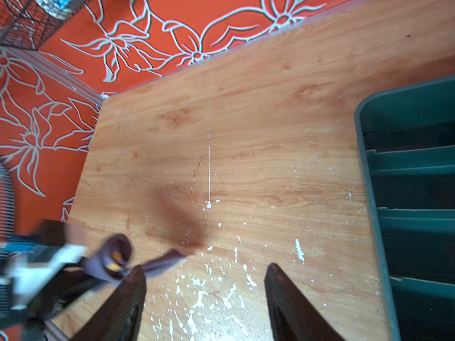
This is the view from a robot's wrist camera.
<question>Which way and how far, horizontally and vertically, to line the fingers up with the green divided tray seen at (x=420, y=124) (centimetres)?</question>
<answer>28 centimeters to the right / 2 centimeters up</answer>
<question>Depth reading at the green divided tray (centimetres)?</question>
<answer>24 centimeters</answer>
